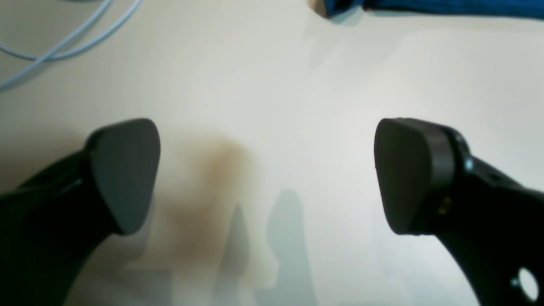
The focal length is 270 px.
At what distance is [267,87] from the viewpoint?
0.735ft

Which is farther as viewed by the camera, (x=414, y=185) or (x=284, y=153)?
(x=284, y=153)

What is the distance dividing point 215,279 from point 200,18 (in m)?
0.22

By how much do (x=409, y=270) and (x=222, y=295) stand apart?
13.1 cm

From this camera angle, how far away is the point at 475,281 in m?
0.07

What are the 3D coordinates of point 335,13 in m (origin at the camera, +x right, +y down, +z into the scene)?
(0.054, -0.118, 0.230)

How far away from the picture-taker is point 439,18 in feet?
0.74

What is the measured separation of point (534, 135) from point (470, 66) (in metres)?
0.07

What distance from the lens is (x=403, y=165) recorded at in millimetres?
76

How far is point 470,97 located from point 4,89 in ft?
1.28

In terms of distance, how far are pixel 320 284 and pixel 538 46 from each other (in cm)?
25.0

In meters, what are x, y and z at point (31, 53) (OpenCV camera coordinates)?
(-0.221, -0.092, 0.247)

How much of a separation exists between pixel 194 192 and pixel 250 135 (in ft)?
0.20

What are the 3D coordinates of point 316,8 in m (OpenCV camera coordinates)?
(0.039, -0.127, 0.237)

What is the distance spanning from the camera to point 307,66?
0.23 metres

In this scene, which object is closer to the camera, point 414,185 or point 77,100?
point 414,185

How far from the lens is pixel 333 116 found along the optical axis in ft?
0.70

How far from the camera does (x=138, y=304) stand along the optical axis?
0.653 feet

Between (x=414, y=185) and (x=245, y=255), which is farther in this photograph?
(x=245, y=255)

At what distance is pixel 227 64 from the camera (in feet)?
0.76

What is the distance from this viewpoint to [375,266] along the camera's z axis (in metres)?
0.19
